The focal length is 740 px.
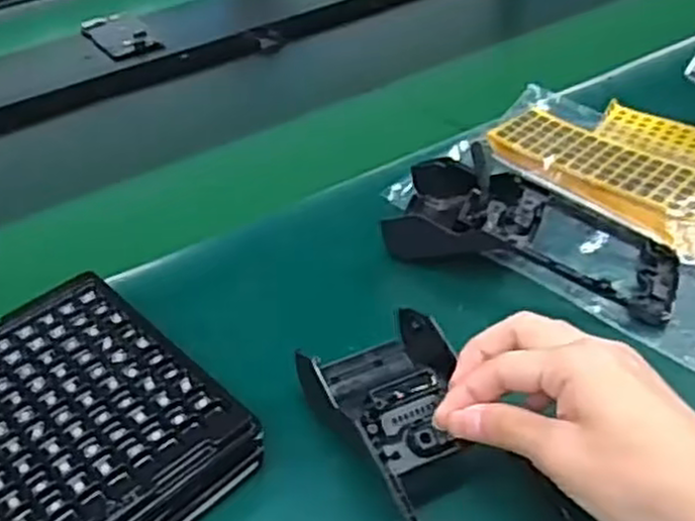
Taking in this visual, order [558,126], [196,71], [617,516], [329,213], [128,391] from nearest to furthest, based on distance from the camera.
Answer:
[617,516] < [128,391] < [329,213] < [558,126] < [196,71]

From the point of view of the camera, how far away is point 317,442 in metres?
0.412

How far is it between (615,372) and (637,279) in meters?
0.204

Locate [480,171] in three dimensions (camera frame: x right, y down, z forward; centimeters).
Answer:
(8.9, -6.3, 54.6)

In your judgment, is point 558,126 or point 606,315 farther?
point 558,126

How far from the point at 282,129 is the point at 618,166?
0.331m

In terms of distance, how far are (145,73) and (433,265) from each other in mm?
403

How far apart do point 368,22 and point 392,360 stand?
58.6cm

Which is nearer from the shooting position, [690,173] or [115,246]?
[690,173]

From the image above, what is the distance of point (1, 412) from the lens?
1.194 feet

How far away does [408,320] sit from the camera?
43.9 centimetres

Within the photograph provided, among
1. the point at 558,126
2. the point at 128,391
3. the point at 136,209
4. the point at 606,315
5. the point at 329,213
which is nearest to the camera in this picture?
the point at 128,391

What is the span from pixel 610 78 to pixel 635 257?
255 millimetres

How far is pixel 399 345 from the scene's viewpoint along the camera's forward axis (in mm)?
460

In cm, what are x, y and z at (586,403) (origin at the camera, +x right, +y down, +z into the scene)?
(9.4, 5.9, 32.3)

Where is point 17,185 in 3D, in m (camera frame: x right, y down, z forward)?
(-0.312, -0.071, 0.656)

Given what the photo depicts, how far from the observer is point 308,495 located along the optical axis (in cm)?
38.9

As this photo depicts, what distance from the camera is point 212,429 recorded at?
36.4cm

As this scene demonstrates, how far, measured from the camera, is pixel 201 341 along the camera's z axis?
453mm

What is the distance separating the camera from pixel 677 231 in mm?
535

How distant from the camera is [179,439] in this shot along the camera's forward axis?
1.176 feet

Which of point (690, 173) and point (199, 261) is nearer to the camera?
point (199, 261)
